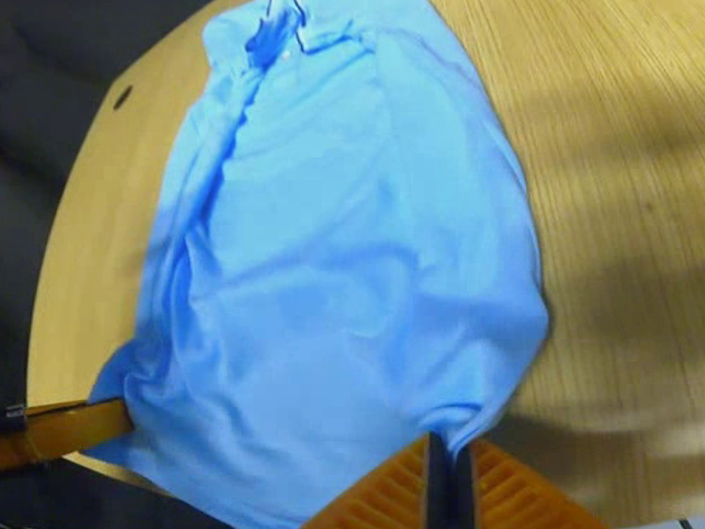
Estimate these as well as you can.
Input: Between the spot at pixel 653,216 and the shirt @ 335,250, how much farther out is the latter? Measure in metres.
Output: about 0.083 metres
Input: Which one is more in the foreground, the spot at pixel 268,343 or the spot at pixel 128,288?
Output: the spot at pixel 268,343
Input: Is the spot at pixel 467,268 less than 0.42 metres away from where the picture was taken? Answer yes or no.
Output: yes
